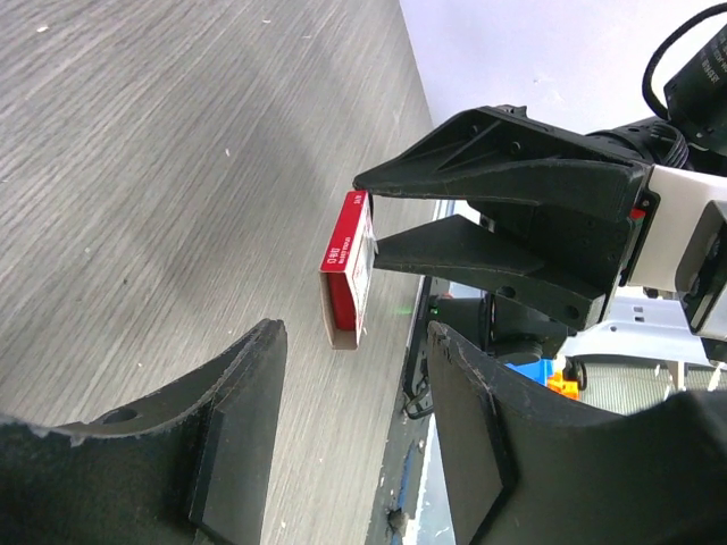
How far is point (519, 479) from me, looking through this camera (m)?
Roughly 0.065 m.
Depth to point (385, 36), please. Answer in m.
Roughly 0.451 m.
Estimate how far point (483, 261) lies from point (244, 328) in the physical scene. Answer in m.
Roughly 0.127 m.
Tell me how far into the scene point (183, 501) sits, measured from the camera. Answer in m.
Roughly 0.064 m.
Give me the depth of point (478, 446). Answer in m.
Roughly 0.086 m.
